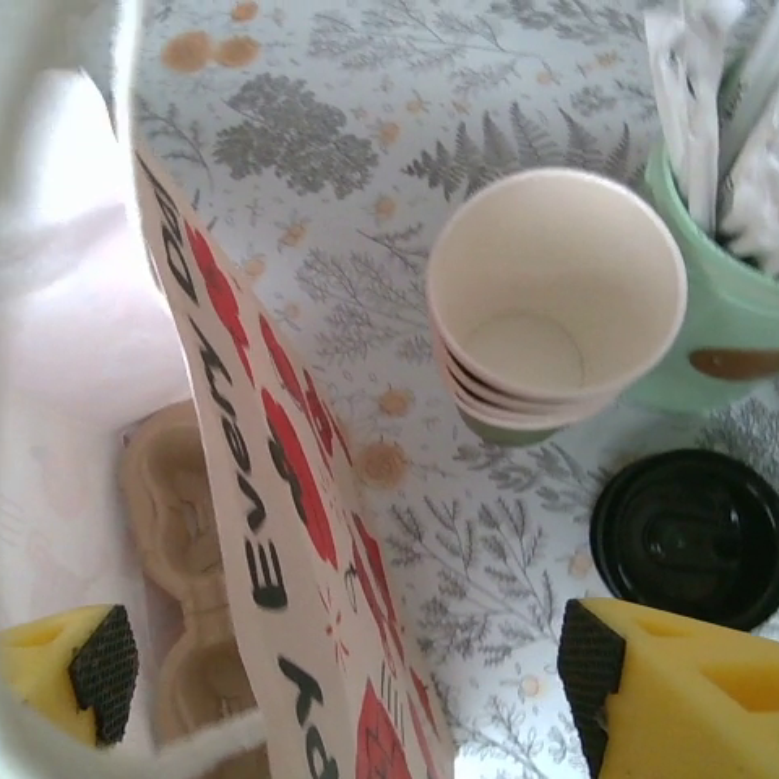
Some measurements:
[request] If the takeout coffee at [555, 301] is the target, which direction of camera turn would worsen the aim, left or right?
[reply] left
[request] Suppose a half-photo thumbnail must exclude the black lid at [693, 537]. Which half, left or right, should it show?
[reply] left
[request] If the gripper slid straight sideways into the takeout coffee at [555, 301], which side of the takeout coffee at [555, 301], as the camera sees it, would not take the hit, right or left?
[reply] right
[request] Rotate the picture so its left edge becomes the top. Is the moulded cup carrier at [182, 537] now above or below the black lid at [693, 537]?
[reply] above
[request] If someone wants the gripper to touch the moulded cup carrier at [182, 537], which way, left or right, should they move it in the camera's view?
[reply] left
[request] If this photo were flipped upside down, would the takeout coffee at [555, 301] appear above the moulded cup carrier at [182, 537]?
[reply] no
